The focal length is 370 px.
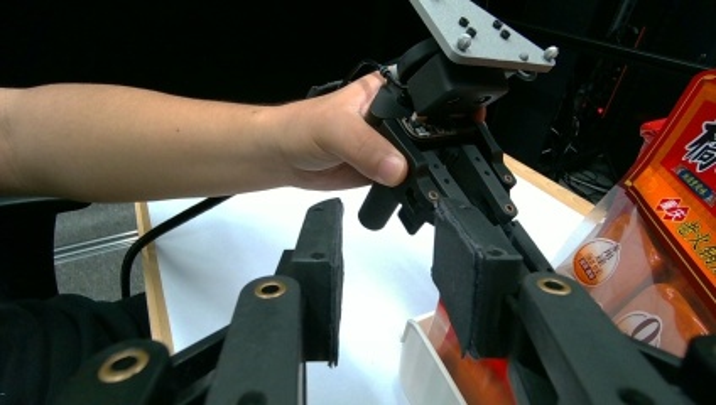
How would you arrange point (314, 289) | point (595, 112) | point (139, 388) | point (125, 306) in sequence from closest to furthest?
1. point (139, 388)
2. point (314, 289)
3. point (125, 306)
4. point (595, 112)

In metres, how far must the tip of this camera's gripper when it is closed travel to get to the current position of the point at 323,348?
0.046

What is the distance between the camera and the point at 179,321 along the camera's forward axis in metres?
0.323

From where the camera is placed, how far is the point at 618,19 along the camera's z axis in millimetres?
1660

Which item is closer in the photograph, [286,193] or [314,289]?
[314,289]

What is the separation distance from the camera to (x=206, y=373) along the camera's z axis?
0.204 feet

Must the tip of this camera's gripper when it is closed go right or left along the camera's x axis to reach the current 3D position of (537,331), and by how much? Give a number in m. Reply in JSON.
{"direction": "right", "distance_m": 0.022}

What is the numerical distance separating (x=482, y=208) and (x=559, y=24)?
1.564 meters

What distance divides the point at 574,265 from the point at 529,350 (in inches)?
9.10

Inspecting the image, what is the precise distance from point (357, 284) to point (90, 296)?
1.146 meters

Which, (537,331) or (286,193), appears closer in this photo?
(537,331)

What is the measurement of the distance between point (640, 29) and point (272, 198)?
78.71 inches

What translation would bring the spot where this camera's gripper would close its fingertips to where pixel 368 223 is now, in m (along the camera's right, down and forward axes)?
(0.000, 0.010, 0.170)

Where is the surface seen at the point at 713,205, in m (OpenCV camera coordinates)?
(0.191, 0.001, 0.196)

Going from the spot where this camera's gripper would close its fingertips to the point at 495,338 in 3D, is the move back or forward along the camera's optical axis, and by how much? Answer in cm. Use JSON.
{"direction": "back", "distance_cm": 3.4}

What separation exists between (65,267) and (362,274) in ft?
4.236

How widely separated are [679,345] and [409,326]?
0.135m

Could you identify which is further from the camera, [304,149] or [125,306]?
[125,306]

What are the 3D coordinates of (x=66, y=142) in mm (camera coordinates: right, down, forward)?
(-224, -46, 281)

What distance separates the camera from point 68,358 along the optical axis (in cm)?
30.5

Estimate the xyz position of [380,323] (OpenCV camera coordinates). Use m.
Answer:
(0.021, 0.110, 0.334)

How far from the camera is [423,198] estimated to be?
18.0 centimetres

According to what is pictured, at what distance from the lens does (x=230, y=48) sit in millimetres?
1126

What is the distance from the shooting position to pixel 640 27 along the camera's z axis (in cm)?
166.1

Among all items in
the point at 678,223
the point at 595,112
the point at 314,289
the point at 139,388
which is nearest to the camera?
the point at 139,388

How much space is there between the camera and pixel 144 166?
0.924 feet

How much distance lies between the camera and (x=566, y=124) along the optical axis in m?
1.773
